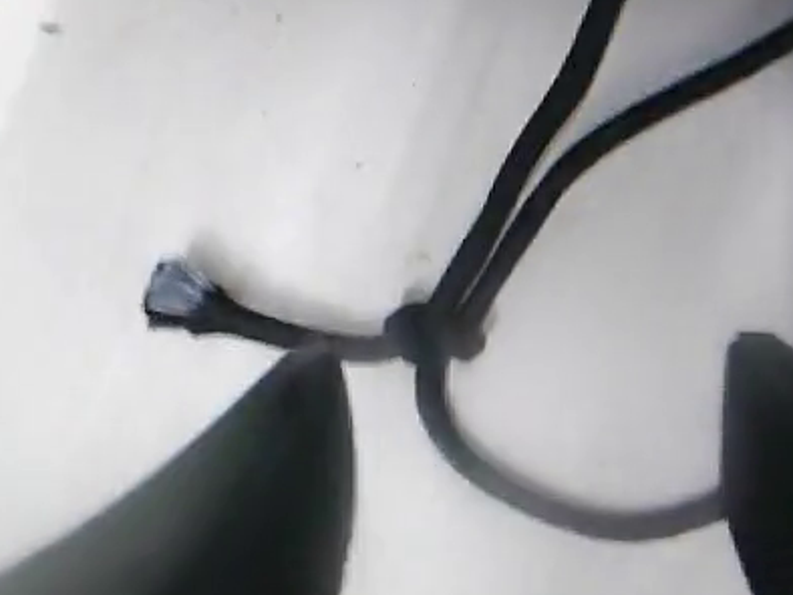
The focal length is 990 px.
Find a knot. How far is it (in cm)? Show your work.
Pixel: (419, 334)
Endpoints: (389, 317), (469, 359)
Size in the image = sqrt((469 - 389)^2 + (359 - 317)^2) = 90 px
Physical size: about 2.3 cm
Distance from the camera = focal length * physical size / size in the image = 990 * 2.3 / 90 = 25.3 cm
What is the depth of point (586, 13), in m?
0.249
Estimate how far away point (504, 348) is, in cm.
25.8
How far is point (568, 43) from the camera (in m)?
0.252
